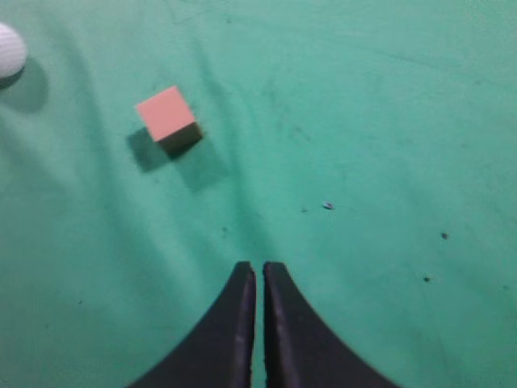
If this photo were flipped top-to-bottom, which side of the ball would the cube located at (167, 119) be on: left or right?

right

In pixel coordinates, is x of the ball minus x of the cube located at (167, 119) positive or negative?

negative

